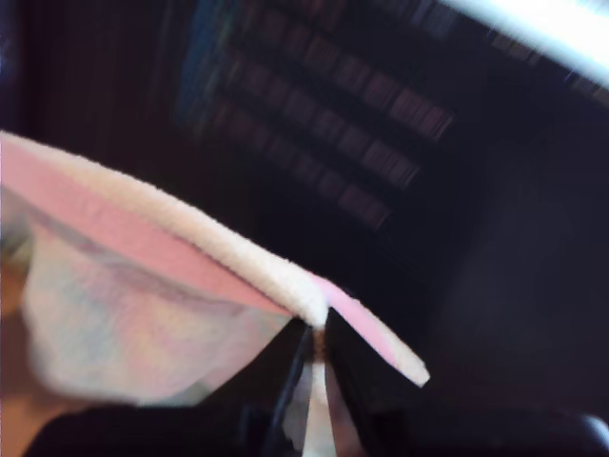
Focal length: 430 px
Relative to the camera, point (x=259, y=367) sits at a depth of 9.3 cm.
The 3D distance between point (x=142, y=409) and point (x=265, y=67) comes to 25.3 cm.
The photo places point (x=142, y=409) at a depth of 5.8 cm.
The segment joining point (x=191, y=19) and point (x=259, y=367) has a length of 26.4 cm.
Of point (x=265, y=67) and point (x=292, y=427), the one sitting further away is point (x=265, y=67).
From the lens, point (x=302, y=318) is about 11.8 cm away.
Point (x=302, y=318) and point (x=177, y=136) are 23.9 cm apart.
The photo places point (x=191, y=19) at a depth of 28.5 cm.
